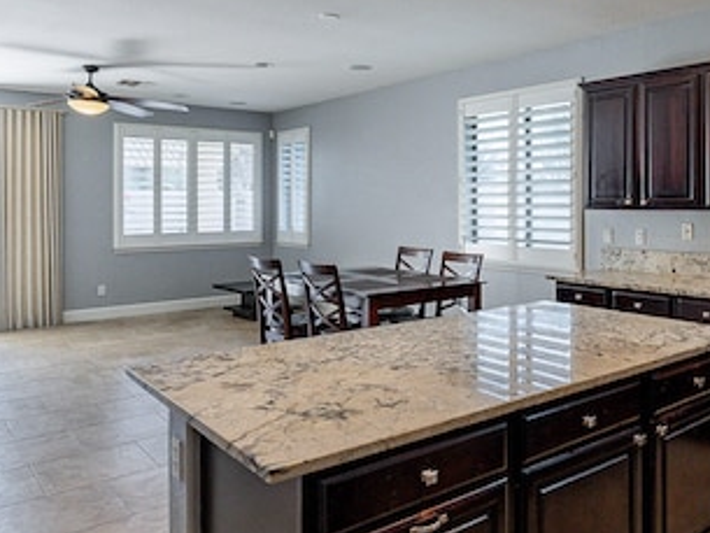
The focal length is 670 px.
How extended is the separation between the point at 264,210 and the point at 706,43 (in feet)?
23.0

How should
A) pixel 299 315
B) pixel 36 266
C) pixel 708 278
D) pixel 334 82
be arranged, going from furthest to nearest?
pixel 36 266
pixel 334 82
pixel 299 315
pixel 708 278

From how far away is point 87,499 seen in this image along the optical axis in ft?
12.5

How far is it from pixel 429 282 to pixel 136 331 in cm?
431

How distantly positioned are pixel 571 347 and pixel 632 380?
0.90 ft

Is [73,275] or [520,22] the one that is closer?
[520,22]

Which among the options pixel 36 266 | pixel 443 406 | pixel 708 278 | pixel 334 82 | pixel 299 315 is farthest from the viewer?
pixel 36 266

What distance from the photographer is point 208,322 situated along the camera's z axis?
8645mm

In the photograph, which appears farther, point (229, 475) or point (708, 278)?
point (708, 278)

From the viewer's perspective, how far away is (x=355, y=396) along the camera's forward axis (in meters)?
1.91

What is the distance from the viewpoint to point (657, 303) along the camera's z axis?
3.80 metres

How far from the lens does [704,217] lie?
414 cm

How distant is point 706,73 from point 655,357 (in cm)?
246

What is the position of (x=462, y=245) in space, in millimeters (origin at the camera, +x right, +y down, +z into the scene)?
(1032, -202, 6295)

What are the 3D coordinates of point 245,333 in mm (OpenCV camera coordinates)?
(-1087, 699, 7830)

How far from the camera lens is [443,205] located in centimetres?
656

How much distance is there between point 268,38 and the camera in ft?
17.6

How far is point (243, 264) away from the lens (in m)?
9.85

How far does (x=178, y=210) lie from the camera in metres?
9.44

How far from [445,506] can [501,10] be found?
3471mm

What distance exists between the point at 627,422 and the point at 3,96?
8.05m

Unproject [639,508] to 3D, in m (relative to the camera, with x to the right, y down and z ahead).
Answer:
(0.96, 0.82, 2.19)
